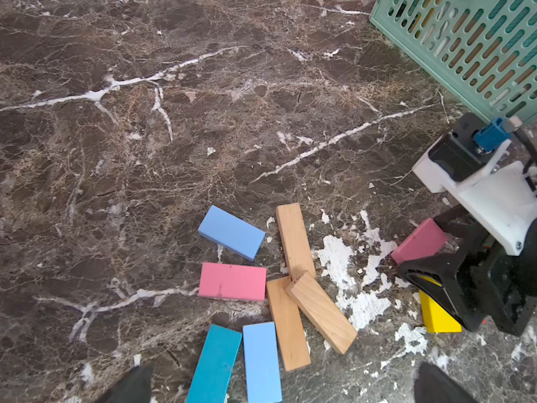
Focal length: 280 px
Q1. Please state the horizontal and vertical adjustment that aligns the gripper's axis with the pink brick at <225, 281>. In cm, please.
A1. 5.5cm to the left, then 7.6cm down.

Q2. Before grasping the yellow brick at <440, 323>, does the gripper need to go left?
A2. Nope.

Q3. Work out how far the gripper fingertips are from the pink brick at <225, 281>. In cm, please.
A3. About 17.2cm.

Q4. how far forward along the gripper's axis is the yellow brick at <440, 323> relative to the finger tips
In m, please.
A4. About 0.139m.

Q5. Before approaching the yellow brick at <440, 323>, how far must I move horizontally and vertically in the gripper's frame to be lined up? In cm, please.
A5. 15.5cm to the right, then 12.0cm down.

